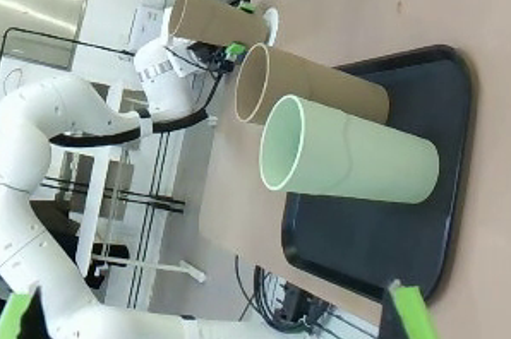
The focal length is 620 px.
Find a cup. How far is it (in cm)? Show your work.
Location: (319, 151)
Edges: (345, 196), (354, 116)
Span in pixels = sqrt((354 - 345)**2 + (196 - 116)**2) = 81 px
Actual span ~ 7.3 cm
Depth = focal length * actual span / span in pixels = 620 * 7.3 / 81 = 55.9 cm
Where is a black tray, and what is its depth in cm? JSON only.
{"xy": [360, 245], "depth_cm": 66.6}
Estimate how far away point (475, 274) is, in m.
0.483
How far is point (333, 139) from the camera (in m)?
0.517
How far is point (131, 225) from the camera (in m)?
4.206
